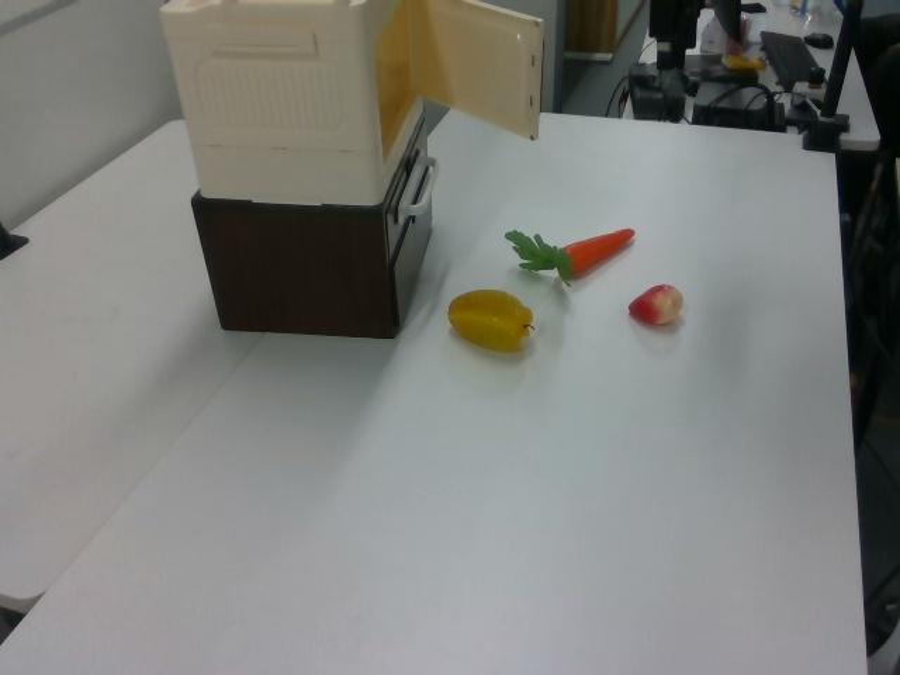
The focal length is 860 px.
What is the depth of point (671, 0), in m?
1.035
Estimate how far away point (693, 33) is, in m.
1.149
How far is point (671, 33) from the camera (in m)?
1.065
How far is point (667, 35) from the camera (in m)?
1.051
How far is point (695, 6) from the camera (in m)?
1.117
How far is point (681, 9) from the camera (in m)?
1.063
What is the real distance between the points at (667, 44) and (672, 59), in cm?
2.3
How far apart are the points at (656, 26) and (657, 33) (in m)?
0.014
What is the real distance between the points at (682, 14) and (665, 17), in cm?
3.9
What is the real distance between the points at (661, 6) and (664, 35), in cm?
3.4
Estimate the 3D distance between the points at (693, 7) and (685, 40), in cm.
4.8
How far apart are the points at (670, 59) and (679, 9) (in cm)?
6.0
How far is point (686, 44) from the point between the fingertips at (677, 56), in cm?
4.3
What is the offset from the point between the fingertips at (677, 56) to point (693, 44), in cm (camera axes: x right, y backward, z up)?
2.9, -2.3, 2.5
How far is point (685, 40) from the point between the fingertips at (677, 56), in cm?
4.4
